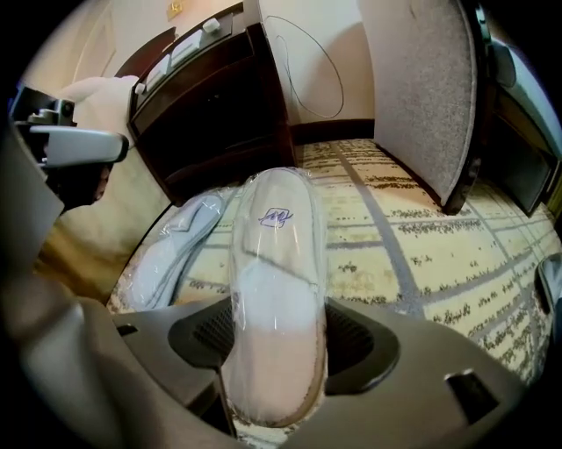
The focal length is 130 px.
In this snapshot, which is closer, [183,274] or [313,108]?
[183,274]

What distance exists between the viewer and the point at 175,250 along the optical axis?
7.86 inches

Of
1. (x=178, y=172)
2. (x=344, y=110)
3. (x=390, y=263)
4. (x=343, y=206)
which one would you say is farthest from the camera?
(x=344, y=110)

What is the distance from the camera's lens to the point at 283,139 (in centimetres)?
25.5

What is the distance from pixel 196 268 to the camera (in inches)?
8.41

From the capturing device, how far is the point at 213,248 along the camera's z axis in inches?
9.48

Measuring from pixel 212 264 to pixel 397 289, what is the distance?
27.6 centimetres

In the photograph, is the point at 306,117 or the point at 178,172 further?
the point at 306,117

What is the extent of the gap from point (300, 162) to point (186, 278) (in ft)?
1.590

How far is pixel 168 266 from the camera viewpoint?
18.4 cm

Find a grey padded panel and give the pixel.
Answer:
(422, 88)

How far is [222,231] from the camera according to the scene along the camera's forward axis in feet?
0.896

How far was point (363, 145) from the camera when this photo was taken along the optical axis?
19.59 inches

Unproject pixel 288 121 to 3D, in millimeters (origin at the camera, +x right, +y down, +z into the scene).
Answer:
(16, -215, 228)

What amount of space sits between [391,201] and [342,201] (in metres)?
0.103

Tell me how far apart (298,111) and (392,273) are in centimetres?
80.1

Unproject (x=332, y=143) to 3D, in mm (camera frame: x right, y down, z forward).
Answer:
(265, -427, 586)

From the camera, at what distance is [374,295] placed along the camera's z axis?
125 mm
